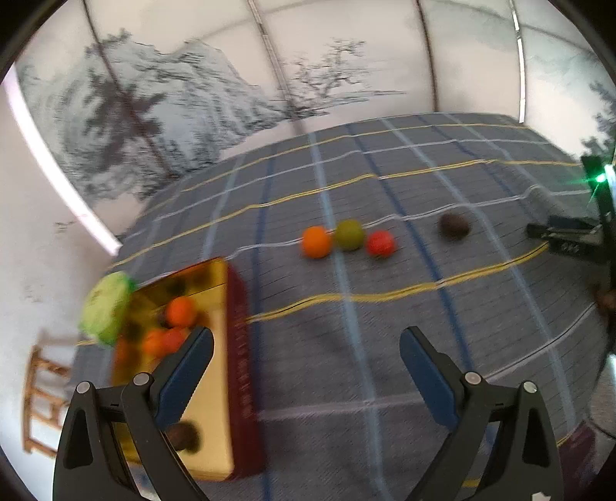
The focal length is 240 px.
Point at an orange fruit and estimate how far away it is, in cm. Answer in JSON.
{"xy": [316, 242], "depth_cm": 27.1}
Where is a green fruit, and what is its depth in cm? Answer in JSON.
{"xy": [349, 234], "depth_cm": 26.3}
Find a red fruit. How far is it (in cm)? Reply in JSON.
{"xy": [380, 244], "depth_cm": 24.7}
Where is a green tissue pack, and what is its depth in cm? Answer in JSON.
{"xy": [106, 308], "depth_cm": 28.3}
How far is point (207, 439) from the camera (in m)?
0.17
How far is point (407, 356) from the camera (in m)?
0.10
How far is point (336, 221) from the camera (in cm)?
32.3
